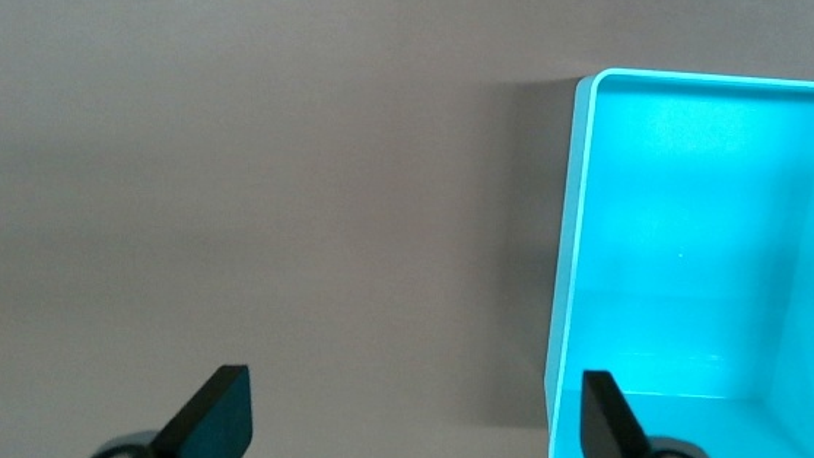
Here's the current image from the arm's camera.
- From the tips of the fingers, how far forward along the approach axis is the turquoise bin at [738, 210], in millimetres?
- ~342 millimetres
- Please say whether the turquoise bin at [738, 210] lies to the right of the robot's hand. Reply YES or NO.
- YES
